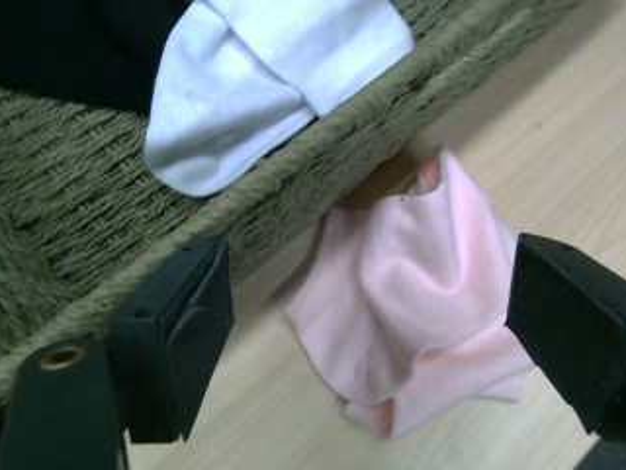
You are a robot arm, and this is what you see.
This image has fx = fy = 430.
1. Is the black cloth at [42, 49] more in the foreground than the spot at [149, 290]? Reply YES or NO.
NO.
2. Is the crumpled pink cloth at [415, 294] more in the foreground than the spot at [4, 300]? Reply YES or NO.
NO.
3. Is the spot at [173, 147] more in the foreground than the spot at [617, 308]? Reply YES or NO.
NO.
